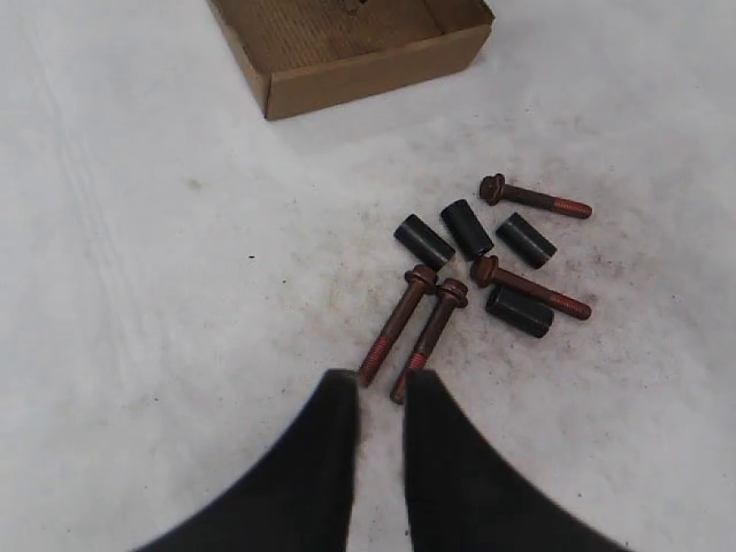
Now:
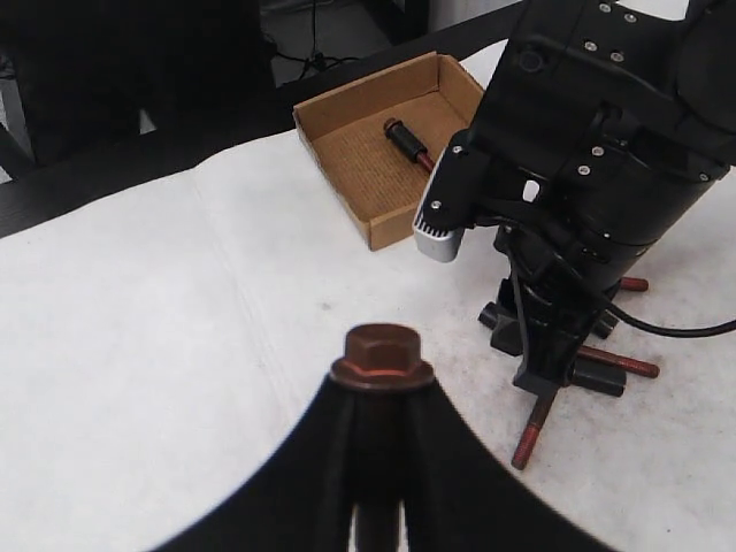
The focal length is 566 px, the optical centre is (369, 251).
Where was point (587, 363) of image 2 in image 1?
[515, 296]
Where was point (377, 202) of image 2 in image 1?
[282, 55]
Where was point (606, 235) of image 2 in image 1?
moved
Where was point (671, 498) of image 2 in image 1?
[585, 459]
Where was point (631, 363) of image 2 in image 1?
[562, 301]
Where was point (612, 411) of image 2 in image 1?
[533, 353]
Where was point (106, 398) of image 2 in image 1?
out of view
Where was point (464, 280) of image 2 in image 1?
[382, 176]
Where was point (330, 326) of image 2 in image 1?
[197, 210]
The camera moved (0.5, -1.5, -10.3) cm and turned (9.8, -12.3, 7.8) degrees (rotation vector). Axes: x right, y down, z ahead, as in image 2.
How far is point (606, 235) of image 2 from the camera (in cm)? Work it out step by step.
Match in image 1: it moved, so can't triangulate
Estimated depth ≈ 27.4 cm
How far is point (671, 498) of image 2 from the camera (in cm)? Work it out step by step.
Match in image 1: (585, 459)
Lens distortion: small
Without the rotation = (585, 459) rotated by (-9.8, 12.3, -7.8) degrees = (808, 565)
Parallax in x = 808 - 671 = 137 px
Pixels from centre = 808 - 369 = 439 px
Depth = (focal length * move right - pixels from centre * move ahead) / parallax = (566 * 0.5 - 439 * (-10.3)) / 137 = (283 - (-4521.7)) / 137 = 4804.7 / 137 = 35.1 cm
